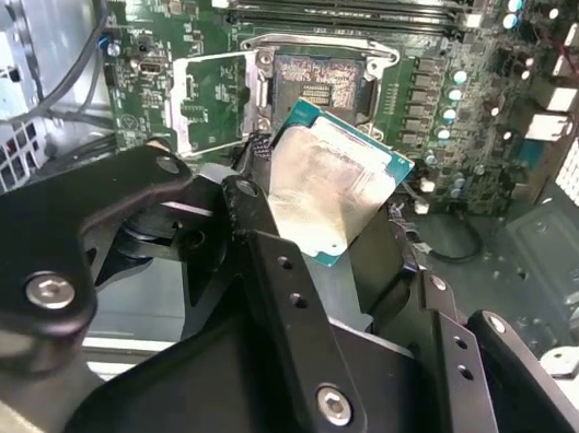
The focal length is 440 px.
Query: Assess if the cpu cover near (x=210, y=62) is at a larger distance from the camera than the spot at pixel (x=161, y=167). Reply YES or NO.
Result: YES
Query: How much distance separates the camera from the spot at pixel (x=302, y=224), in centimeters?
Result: 15 centimeters
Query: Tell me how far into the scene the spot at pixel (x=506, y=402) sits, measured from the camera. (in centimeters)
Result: 10 centimeters
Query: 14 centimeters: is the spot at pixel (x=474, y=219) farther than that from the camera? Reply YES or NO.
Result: YES
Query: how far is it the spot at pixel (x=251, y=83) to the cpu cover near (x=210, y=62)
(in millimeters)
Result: 31 millimeters
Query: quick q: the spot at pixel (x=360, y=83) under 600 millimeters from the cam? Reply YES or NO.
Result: YES
